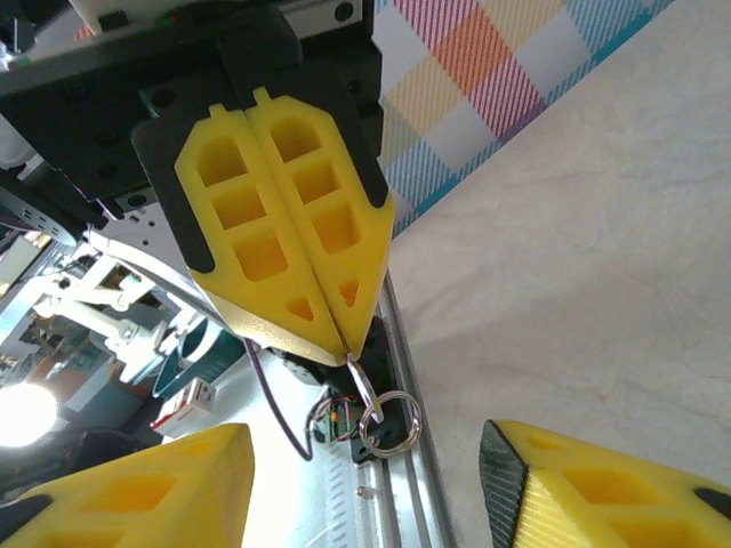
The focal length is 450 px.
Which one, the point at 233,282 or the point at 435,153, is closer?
the point at 233,282

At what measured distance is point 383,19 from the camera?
24.16 inches

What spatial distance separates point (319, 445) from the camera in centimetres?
54.5

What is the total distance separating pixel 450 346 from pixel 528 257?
0.128m

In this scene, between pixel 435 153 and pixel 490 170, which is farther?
pixel 435 153

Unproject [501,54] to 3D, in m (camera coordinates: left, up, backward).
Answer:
(-0.207, 0.323, -0.650)

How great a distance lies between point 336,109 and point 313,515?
48.1 cm

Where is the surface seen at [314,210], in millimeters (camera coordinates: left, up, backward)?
(11, 15, -104)

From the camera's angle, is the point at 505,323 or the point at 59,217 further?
the point at 505,323

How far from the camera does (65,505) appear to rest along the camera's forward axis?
0.062m

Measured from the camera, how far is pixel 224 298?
0.324ft

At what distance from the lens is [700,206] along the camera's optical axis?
37.3cm

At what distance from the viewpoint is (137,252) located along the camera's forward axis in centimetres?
39.8

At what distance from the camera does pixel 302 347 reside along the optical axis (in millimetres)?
107

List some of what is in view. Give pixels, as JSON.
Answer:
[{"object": "small split ring", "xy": [391, 422]}]

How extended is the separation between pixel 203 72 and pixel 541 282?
1.339 ft

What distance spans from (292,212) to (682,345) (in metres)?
0.333

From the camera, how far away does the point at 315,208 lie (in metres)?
0.104
